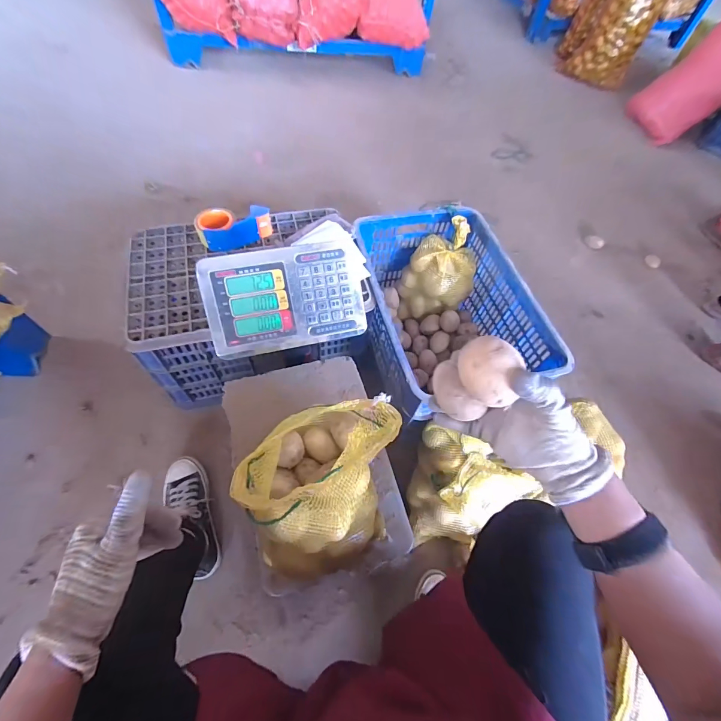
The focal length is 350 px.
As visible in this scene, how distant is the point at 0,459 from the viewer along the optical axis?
2.665ft

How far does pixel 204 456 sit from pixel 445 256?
808 mm

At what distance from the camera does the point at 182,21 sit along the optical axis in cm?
164.1

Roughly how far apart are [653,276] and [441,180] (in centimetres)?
93.3

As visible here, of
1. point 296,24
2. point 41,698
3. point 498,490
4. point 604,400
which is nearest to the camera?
point 41,698

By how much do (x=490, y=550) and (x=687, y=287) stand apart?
141.0 cm

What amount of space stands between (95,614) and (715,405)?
142.5 cm

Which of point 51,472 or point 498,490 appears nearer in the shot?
point 498,490

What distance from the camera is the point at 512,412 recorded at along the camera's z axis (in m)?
0.33

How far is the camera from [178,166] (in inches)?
59.15

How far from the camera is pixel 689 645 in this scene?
0.852 ft

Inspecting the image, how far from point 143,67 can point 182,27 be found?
1.045 ft

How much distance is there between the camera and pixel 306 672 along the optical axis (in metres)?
0.67

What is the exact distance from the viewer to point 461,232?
89.6 centimetres

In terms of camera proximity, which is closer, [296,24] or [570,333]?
[570,333]

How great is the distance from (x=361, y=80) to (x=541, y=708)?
2.55 metres

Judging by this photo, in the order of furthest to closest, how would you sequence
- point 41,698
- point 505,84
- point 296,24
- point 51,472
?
point 505,84 → point 296,24 → point 51,472 → point 41,698

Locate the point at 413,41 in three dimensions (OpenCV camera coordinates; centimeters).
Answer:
(27.8, -167.4, 181.4)

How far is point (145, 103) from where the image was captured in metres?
1.67

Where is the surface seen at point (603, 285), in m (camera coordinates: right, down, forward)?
(0.898, -0.278, 1.278)

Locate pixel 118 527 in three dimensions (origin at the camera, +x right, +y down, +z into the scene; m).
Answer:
(-0.191, 0.132, 0.273)

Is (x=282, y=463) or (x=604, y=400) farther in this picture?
(x=604, y=400)

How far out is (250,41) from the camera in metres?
1.75
